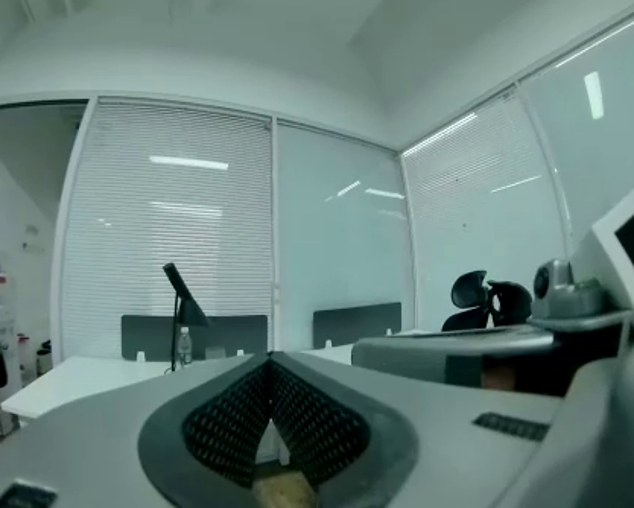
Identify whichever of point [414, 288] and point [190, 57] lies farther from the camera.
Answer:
point [414, 288]
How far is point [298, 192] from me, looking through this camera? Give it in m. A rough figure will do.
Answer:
1.5 metres
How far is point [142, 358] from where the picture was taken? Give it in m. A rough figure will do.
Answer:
0.9 metres
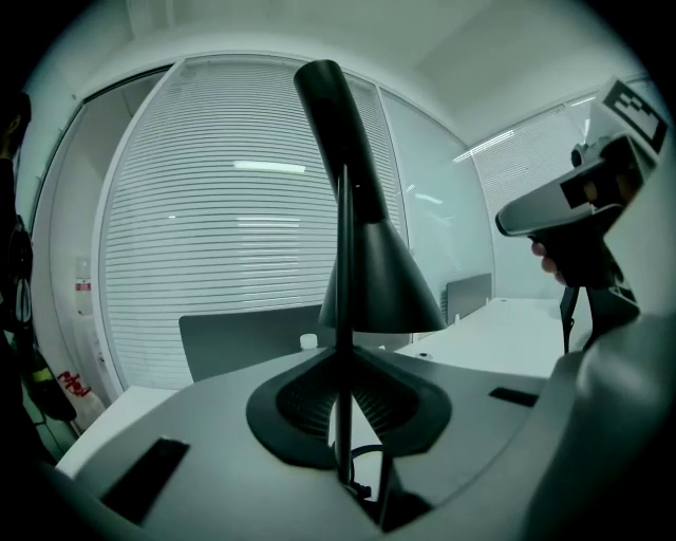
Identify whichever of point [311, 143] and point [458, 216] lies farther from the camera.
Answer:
point [458, 216]
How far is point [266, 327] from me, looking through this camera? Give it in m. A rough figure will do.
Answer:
0.4 metres
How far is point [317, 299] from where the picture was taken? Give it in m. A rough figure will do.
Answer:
0.5 metres
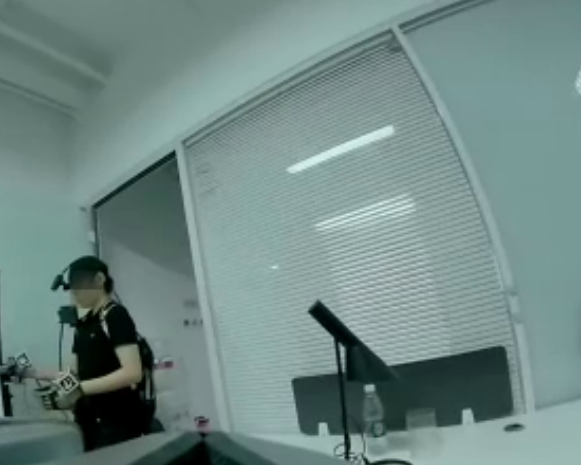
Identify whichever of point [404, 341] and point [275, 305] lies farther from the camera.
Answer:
point [275, 305]
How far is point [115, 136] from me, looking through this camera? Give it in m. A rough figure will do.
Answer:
2.0 metres
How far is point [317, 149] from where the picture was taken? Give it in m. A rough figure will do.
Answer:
1.4 metres
